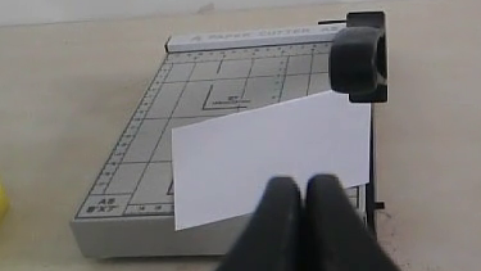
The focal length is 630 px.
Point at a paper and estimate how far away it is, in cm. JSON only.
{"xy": [226, 158], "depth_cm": 41.4}
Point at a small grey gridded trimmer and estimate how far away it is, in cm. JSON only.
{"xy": [212, 75], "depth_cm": 51.9}
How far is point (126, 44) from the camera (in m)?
0.686
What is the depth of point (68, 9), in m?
0.748
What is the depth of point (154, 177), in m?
0.409
